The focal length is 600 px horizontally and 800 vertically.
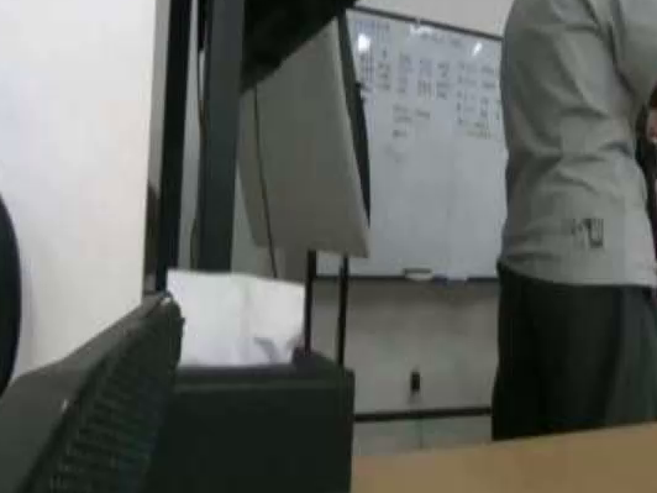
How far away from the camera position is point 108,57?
0.568m

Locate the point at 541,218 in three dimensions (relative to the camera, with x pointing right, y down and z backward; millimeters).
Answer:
(445, -44, -1215)

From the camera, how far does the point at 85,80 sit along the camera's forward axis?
562 mm

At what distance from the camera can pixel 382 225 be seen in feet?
8.814

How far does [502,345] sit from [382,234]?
1376 millimetres

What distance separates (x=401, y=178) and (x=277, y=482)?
2.234 metres

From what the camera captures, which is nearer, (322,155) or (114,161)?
(114,161)

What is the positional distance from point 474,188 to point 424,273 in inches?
15.46

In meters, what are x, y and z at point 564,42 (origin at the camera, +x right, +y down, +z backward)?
(0.479, -0.309, -1.169)

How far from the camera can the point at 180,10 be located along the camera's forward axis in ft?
3.959

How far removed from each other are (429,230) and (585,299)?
1.609 metres

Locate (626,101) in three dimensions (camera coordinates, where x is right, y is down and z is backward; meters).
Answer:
(0.606, -0.220, -1.165)

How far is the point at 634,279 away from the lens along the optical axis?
1120mm

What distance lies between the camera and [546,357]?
1.200 meters

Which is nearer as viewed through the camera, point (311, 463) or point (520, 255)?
point (311, 463)

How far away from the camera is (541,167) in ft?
4.016

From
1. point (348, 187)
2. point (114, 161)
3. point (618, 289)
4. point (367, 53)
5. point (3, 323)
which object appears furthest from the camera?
point (367, 53)

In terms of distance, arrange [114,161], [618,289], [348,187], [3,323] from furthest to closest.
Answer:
[348,187]
[618,289]
[114,161]
[3,323]

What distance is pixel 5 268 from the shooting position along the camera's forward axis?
484 mm

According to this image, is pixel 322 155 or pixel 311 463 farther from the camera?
pixel 322 155

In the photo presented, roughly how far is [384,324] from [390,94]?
834 mm

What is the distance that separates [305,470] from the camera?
53.6cm

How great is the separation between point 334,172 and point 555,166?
668 millimetres
